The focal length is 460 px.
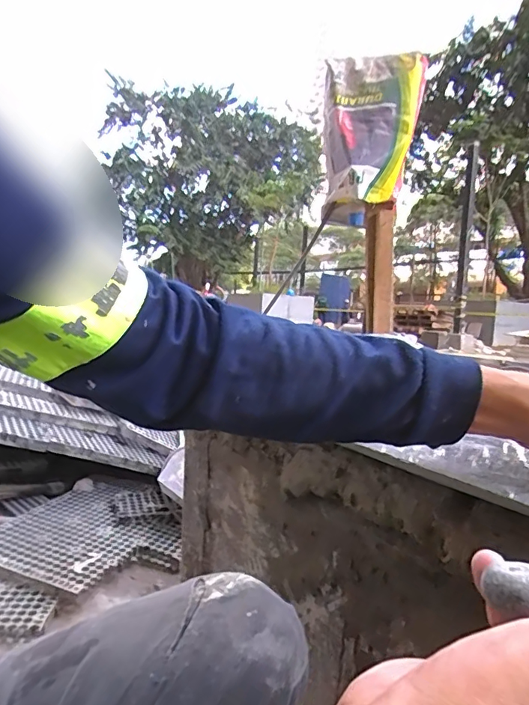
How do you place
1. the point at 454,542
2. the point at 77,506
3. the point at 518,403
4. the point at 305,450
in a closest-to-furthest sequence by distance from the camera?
the point at 518,403 < the point at 454,542 < the point at 305,450 < the point at 77,506

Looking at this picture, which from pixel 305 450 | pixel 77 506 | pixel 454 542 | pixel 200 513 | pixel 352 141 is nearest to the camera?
pixel 454 542

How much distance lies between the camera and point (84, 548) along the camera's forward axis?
122.8 cm

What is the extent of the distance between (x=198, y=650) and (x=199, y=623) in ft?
0.054

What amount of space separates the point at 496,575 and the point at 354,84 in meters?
1.484

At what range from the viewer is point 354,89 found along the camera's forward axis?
1.342 meters

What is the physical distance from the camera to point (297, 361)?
1.020 ft

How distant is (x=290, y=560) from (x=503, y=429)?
1.161 ft

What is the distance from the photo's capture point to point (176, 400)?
31.6cm

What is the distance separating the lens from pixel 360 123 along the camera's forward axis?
1.337m

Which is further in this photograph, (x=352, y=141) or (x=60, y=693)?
(x=352, y=141)

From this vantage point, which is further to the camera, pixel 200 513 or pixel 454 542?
pixel 200 513

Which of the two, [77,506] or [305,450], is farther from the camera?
[77,506]

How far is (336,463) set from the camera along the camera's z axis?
483 millimetres

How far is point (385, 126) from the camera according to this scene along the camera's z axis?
1.295 metres

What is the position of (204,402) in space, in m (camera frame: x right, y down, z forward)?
(-0.040, 0.034, 0.310)

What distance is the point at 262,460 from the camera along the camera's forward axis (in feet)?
2.007

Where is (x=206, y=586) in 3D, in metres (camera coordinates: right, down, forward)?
(-0.045, 0.180, 0.355)

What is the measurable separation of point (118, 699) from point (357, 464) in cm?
27.1

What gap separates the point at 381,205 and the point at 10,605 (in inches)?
56.73

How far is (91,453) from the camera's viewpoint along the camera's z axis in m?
1.377

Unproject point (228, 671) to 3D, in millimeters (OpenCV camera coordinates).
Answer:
(-24, 214, 308)

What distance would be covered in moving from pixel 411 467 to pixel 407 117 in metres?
1.234
